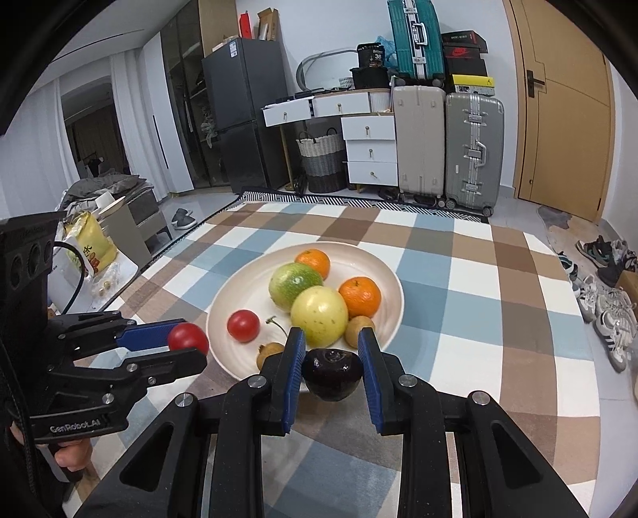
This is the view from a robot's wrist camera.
Prompt: How much distance separates the camera from the dark plum?
Response: roughly 9.8 cm

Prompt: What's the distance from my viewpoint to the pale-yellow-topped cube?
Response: The camera can't see the pale-yellow-topped cube from here.

